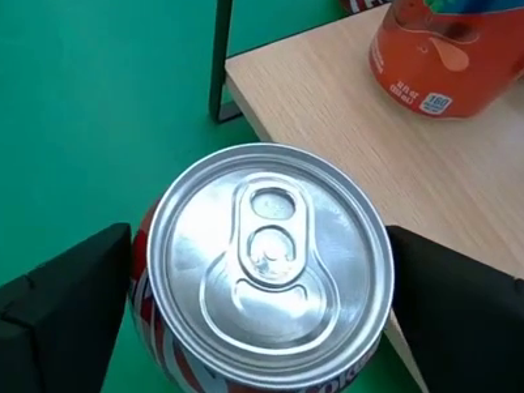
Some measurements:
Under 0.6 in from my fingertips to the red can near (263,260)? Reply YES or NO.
NO.
